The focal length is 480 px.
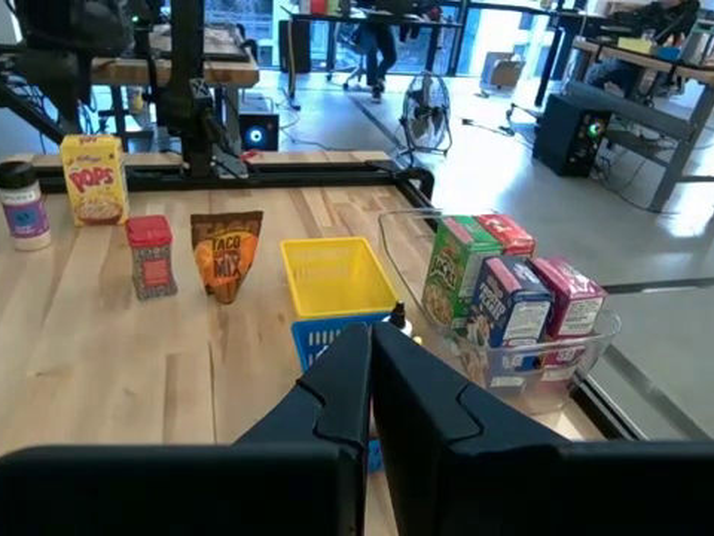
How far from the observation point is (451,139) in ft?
12.61

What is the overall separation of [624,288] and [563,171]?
48.21 inches

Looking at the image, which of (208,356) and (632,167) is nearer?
(208,356)

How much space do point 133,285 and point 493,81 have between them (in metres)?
5.11

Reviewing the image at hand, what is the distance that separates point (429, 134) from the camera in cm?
337.9

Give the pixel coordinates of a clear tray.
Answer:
[589, 350]

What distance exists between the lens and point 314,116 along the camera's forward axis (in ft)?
12.10

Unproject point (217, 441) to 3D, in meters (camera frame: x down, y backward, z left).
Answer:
(0.151, -0.416, 0.121)

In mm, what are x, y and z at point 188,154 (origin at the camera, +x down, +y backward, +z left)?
(-193, -811, 287)

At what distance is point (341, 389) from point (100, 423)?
425 mm

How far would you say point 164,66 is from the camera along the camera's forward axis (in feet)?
5.07

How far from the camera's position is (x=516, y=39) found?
494.8cm

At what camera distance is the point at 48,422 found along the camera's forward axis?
0.41 m

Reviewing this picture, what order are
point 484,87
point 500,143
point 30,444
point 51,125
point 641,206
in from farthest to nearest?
point 484,87 → point 500,143 → point 641,206 → point 51,125 → point 30,444

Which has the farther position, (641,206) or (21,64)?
(641,206)

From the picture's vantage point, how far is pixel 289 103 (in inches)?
149.16

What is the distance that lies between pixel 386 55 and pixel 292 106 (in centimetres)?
95.0

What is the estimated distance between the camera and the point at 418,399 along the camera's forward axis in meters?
0.07
